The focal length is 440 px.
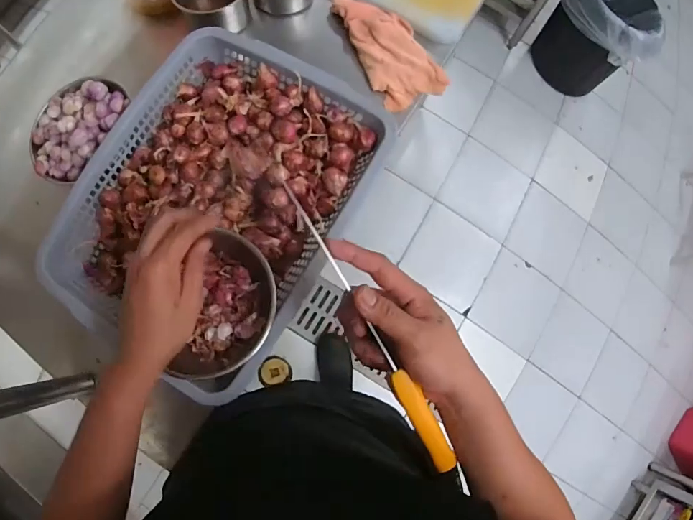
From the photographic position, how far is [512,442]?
371mm

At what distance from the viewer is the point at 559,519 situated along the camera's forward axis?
0.354 metres

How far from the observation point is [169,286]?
1.150 ft

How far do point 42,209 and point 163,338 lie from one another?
40.0 cm

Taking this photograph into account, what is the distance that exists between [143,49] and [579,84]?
1.562m

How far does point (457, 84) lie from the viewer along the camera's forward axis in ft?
5.002

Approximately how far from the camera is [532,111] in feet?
5.073

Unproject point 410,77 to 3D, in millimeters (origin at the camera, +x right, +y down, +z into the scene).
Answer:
(104, -273, 618)

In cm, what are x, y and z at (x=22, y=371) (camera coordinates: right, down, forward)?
(-120.7, 41.4, 128.8)

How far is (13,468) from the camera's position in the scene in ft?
3.392

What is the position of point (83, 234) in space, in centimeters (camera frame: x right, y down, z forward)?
(-33.6, -3.8, 49.4)

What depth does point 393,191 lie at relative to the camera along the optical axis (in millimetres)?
1515

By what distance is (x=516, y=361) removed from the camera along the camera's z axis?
4.672 ft

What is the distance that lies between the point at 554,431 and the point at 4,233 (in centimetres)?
169.4

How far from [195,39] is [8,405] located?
502mm

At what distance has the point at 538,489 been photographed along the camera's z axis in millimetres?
360
